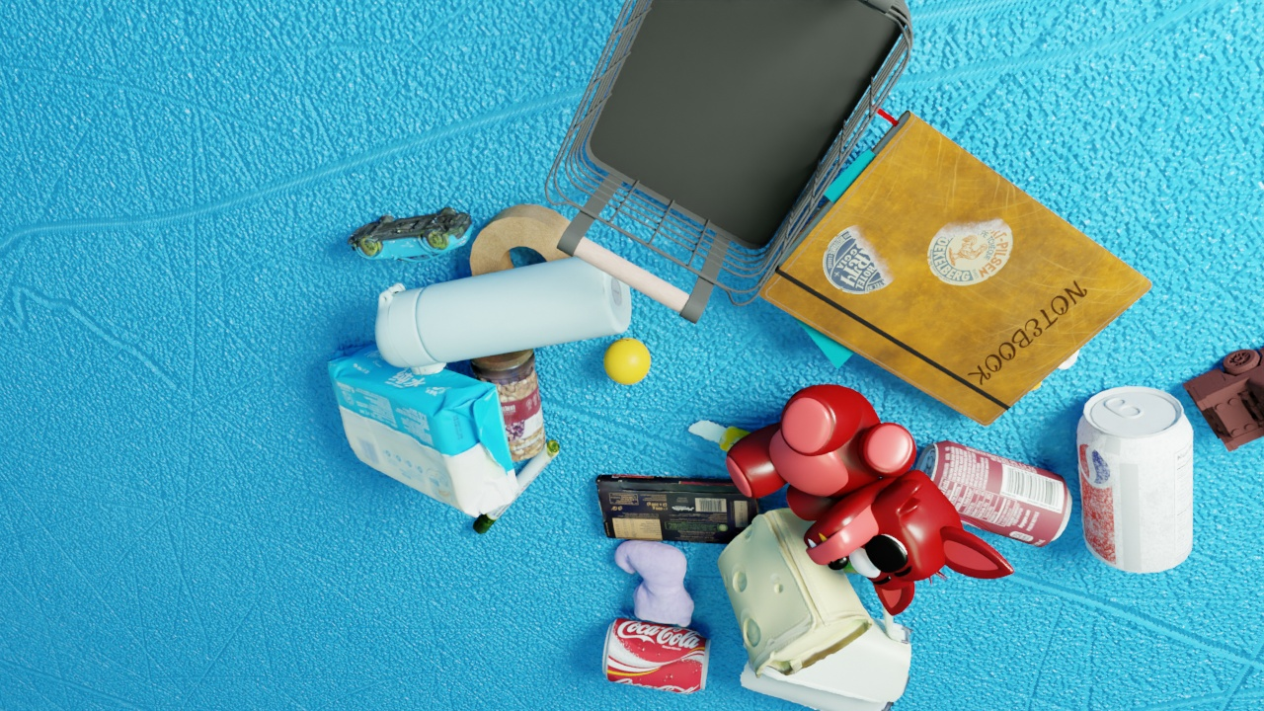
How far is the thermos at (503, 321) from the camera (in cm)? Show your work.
Edge pixels: (375, 334), (630, 294)
Real size across the view ≈ 20.6 cm
Size in pixels = √((630 − 375)² + (334 − 294)²) = 258 px
Focal length ≈ 910 px
Depth = focal length × real size / size in pixels = 910 × 20.6 / 258 = 72.7 cm
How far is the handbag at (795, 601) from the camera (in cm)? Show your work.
Edge pixels: (754, 519), (836, 651)
Real size across the view ≈ 13.9 cm
Size in pixels = √((836 − 754)² + (651 − 519)²) = 155 px
Depth = focal length × real size / size in pixels = 910 × 13.9 / 155 = 81.6 cm
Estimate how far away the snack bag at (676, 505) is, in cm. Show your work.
Edge pixels: (599, 504), (758, 512)
Real size across the view ≈ 15.1 cm
Size in pixels = √((758 − 599)² + (512 − 504)²) = 159 px
Depth = focal length × real size / size in pixels = 910 × 15.1 / 159 = 86.4 cm
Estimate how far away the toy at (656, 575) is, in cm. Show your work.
Edge pixels: (654, 541), (654, 622)
Real size across the view ≈ 8.1 cm
Size in pixels = 622 − 541 = 81 px
Depth = focal length × real size / size in pixels = 910 × 8.1 / 81 = 91.0 cm
